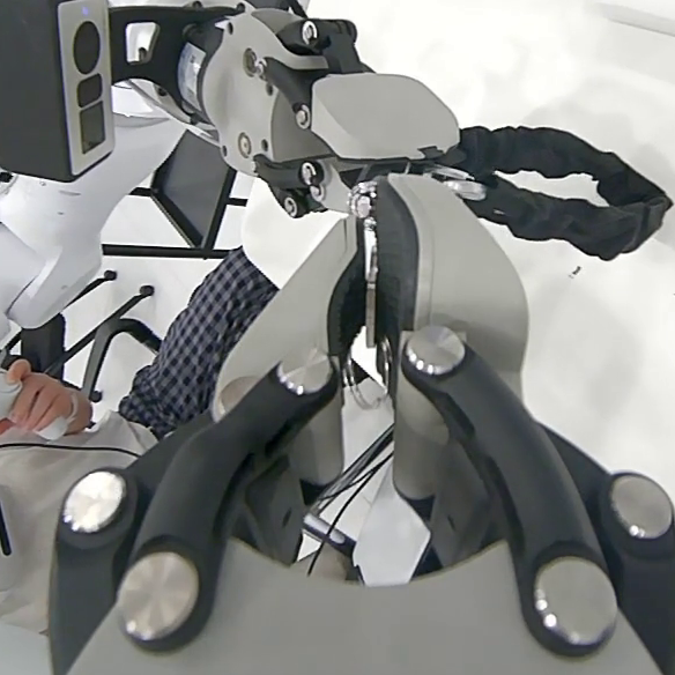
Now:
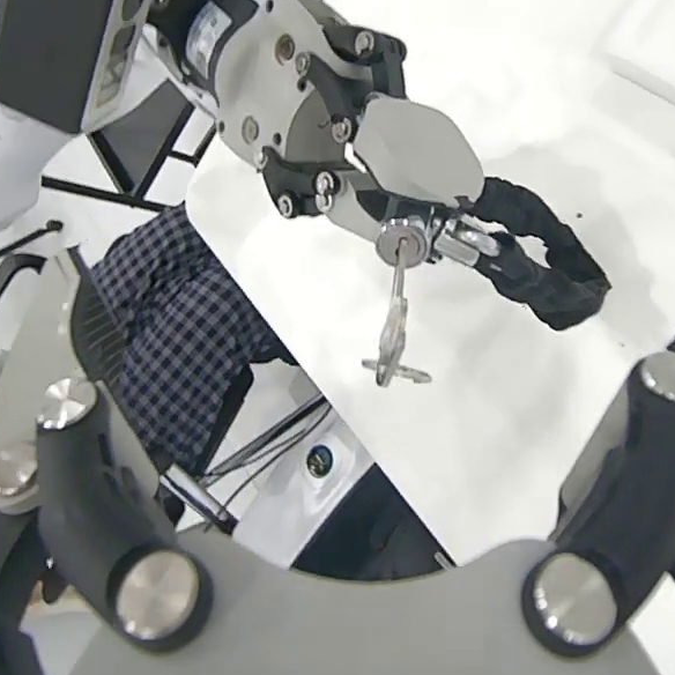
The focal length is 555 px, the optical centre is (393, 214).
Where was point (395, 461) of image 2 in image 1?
hidden
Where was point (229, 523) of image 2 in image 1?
[347, 544]
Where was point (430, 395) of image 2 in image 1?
hidden
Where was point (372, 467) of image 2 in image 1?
hidden
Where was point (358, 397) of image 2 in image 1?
hidden
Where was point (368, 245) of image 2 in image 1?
hidden
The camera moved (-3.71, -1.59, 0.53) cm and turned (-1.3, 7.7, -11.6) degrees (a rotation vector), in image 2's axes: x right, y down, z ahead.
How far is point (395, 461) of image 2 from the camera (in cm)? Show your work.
Match in image 1: hidden, so can't triangulate
Estimated depth ≈ 50.4 cm
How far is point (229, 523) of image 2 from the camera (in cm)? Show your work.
Match in image 1: (347, 544)
Lens distortion: too large to triangulate
Estimated depth ≈ 91.8 cm
